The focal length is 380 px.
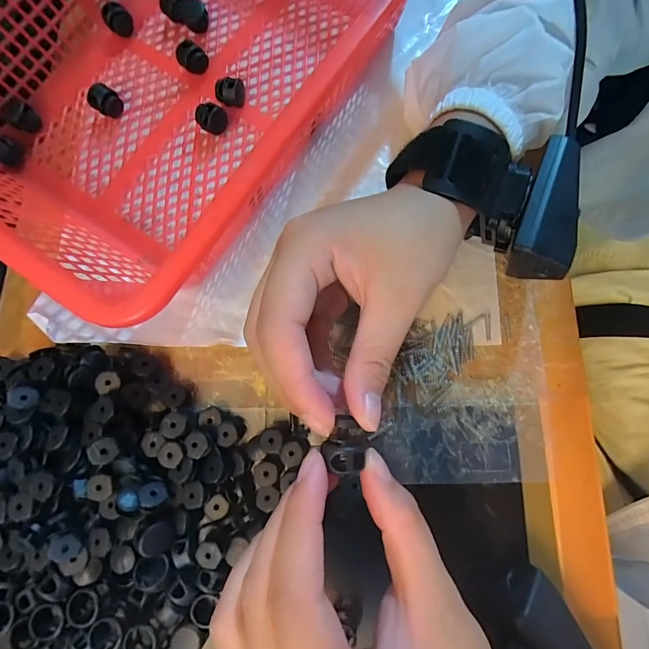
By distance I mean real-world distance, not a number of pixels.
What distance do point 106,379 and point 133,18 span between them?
0.250 m

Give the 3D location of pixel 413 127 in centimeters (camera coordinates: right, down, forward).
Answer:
(5.7, -12.5, 23.4)

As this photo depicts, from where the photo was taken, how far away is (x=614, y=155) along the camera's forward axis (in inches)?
9.71

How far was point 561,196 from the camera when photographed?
6.91 inches

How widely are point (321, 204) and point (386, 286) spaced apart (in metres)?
0.115

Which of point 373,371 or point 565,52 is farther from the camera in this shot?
point 565,52

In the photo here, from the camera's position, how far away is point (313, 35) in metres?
0.263

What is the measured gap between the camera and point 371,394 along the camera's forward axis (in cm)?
14.7

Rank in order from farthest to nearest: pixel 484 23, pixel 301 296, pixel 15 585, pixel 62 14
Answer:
pixel 62 14 → pixel 15 585 → pixel 484 23 → pixel 301 296

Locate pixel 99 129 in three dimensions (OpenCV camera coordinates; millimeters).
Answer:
(-148, -130, 267)

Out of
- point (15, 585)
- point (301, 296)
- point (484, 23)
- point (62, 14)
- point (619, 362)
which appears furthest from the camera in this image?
point (619, 362)

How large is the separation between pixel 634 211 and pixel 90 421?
35.1cm

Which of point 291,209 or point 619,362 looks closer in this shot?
point 291,209

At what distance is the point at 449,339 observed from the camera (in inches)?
8.55

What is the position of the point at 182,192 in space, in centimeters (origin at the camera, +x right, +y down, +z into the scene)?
(-9.0, -8.5, 25.4)

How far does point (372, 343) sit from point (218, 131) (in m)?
0.186

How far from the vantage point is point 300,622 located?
115 mm

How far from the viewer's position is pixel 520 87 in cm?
17.9

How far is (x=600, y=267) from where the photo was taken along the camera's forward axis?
12.32 inches

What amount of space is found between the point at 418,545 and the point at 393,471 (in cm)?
7.6

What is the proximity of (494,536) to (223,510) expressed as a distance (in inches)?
5.75

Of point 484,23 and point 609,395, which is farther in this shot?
point 609,395

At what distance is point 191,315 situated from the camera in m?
0.239
